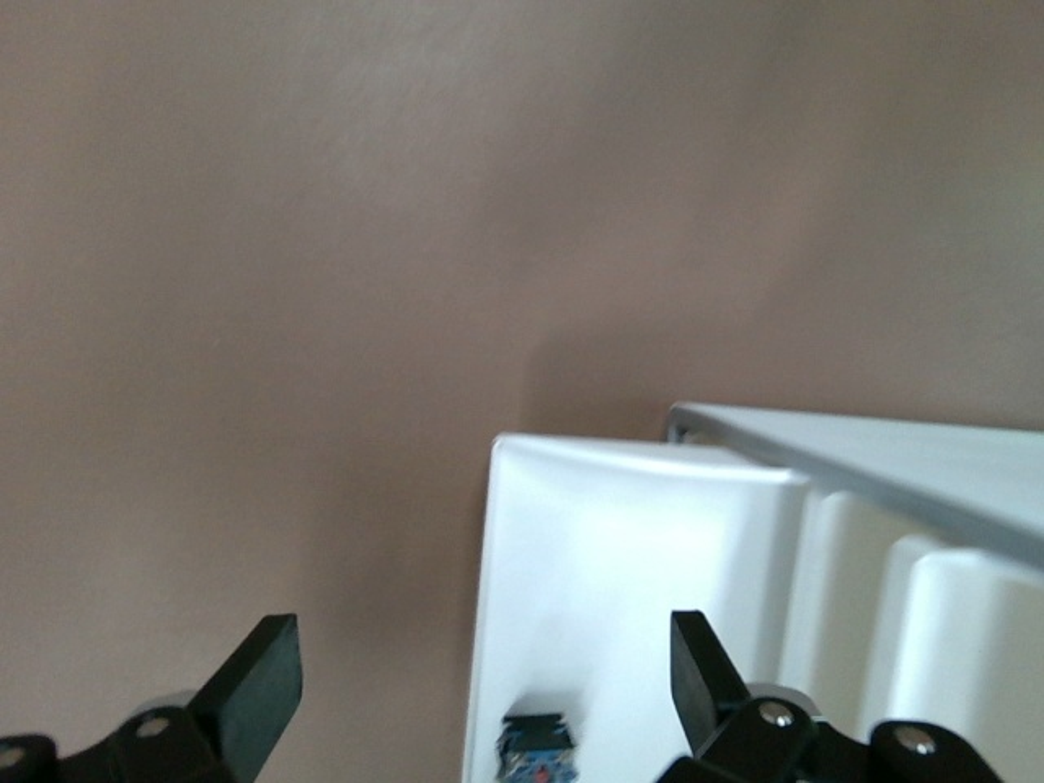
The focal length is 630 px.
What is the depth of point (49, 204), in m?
0.327
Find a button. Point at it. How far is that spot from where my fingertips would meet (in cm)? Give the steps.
Where the fingertips would meet: at (484, 623), depth ≈ 16.4 cm
Button: at (537, 747), depth ≈ 29.9 cm
Forward = object depth - fingertip depth = 29.9 - 16.4 = 13.5 cm
Right of the fingertips ≈ 1.6 cm
Down from the fingertips ≈ 10.9 cm
Total distance = √(forward² + right² + down²) = √(13.5² + 1.6² + 10.9²) = 17.4 cm
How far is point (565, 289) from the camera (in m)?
0.380
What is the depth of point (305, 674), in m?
0.387
